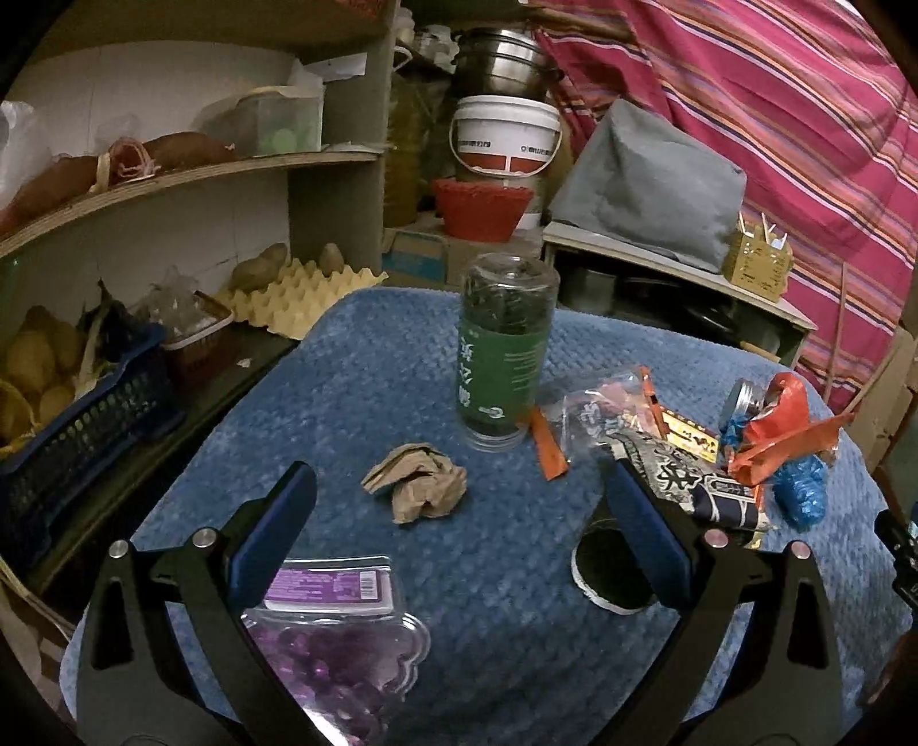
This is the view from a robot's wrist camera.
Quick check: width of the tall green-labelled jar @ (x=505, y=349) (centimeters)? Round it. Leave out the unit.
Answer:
5
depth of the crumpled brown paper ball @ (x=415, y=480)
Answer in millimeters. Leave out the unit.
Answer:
189
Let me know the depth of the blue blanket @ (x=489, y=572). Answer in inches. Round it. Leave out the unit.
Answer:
7
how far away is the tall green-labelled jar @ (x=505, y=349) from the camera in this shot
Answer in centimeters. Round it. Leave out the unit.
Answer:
20
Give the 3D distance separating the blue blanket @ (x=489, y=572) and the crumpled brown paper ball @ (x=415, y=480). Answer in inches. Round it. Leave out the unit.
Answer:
3
